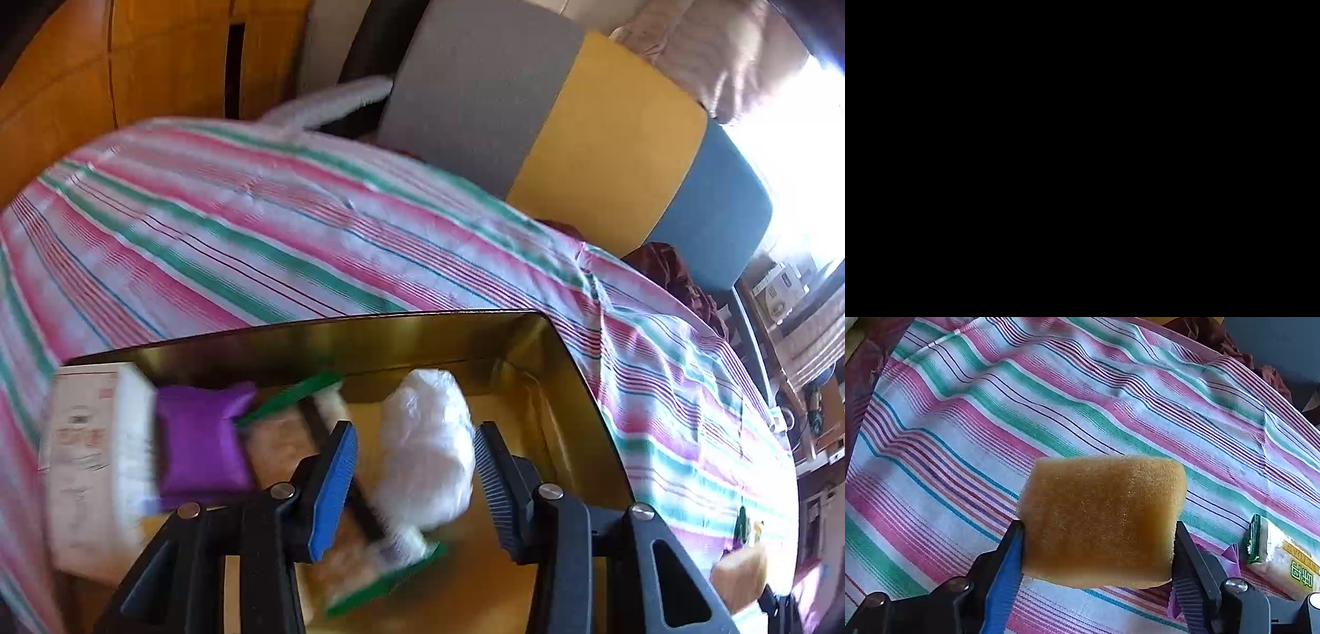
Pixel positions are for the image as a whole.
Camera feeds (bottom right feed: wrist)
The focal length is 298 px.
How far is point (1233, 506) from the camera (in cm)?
23.6
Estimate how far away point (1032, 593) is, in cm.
14.3
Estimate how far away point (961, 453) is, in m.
0.180
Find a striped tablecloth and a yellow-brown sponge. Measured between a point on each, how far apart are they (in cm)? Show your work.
Striped tablecloth: at (1050, 400), depth ≈ 24.2 cm
Yellow-brown sponge: at (1103, 511), depth ≈ 11.2 cm
Difference across the image ≈ 7.6 cm
Depth difference = 24.2 − 11.2 = 13.0 cm
Distance = √(difference across the image² + depth difference²) = √(7.6² + 13.0²) = 15.1 cm
